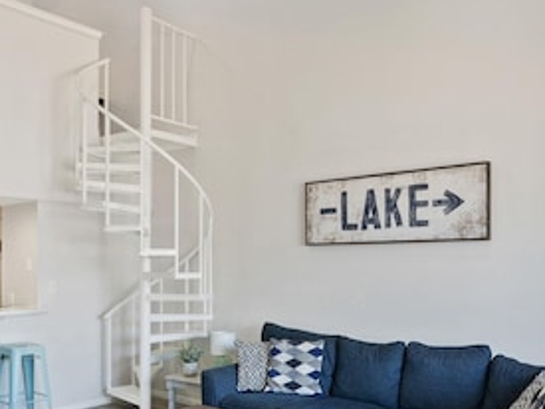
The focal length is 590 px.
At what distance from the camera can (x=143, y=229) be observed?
494 centimetres

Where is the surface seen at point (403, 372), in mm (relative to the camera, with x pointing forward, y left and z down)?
(3968, -897, 1157)

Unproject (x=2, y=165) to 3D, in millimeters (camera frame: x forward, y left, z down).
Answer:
(4912, 2233, -302)

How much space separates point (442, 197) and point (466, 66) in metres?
0.88

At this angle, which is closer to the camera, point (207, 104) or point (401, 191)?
point (401, 191)

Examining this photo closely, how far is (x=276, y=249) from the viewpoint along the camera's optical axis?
5.03 metres

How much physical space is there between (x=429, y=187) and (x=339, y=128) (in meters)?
0.90

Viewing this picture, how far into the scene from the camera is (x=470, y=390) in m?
3.64

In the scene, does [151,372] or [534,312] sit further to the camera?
[151,372]

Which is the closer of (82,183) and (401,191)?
(401,191)

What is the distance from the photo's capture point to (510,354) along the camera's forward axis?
382 cm

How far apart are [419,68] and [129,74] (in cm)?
317

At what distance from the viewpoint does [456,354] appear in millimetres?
3809

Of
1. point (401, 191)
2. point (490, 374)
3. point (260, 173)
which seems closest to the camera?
point (490, 374)

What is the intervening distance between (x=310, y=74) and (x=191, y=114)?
1.36 m

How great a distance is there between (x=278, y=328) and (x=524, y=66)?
2511 mm

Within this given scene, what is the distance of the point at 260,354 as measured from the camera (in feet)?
14.1

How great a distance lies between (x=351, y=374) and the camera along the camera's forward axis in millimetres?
4107

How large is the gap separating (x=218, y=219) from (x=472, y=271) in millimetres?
2370

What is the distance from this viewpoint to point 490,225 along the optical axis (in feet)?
13.0

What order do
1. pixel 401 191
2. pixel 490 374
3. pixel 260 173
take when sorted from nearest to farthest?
pixel 490 374
pixel 401 191
pixel 260 173

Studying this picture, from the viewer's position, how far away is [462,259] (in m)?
4.06

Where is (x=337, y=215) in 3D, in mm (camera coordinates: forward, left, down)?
(4655, -505, 103)
